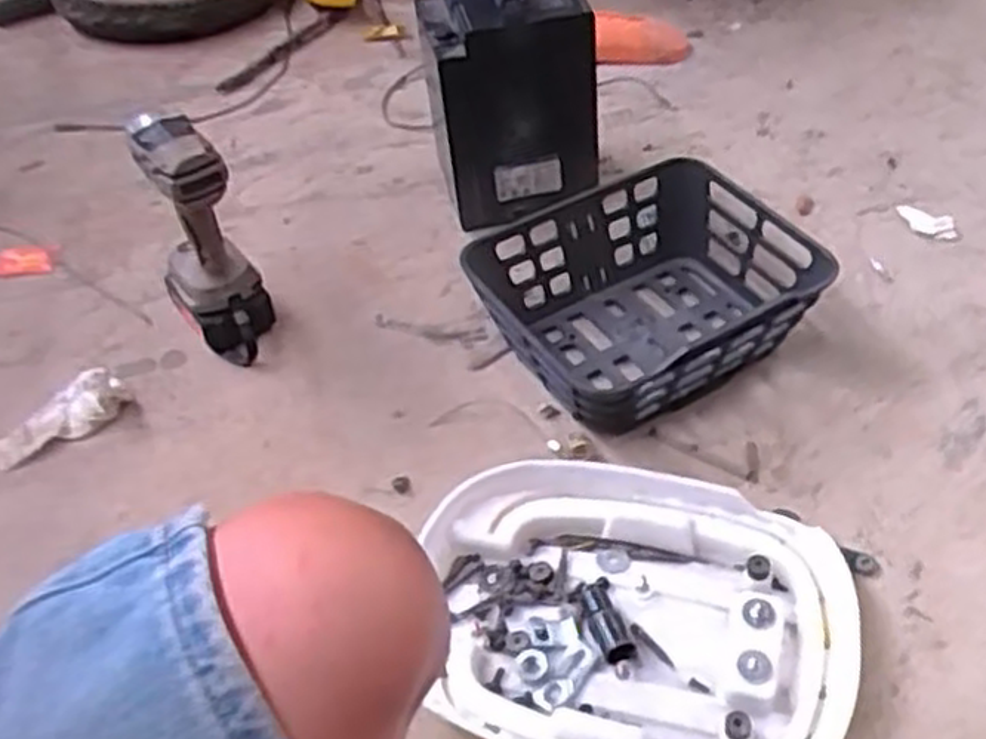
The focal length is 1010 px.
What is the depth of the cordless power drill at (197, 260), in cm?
99.0
